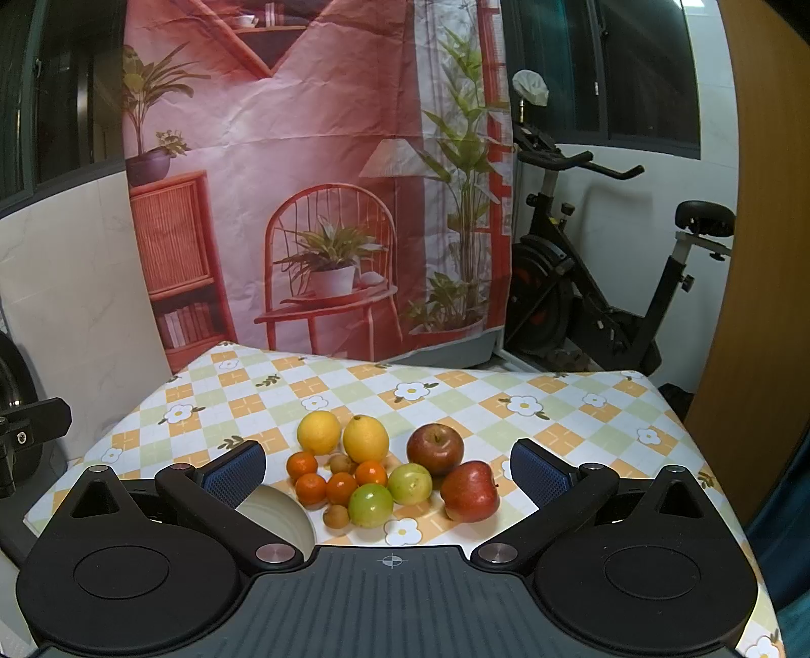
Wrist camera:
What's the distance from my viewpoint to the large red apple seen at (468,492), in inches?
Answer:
Depth: 13.5 in.
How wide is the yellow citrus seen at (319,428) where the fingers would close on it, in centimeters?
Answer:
I'd put it at 5.3 cm.
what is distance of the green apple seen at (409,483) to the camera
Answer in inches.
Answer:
Depth: 14.7 in.
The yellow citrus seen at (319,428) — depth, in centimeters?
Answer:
Approximately 44.8 cm.
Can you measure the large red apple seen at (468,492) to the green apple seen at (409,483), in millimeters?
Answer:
I'd say 63 mm.
